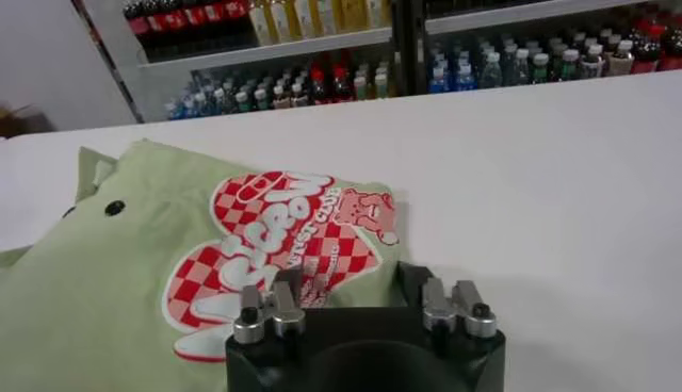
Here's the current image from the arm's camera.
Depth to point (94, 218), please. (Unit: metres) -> Looking through the camera, point (94, 218) is about 0.33 m away.
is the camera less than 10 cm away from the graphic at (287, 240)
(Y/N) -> N
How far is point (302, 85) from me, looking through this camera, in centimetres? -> The camera is separated from point (302, 85) by 123 cm.
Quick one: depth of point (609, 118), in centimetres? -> The camera sees point (609, 118) at a depth of 33 cm.
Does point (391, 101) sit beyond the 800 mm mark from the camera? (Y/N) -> N
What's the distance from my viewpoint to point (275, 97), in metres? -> In this image, the depth of point (275, 97) is roughly 1.25 m.
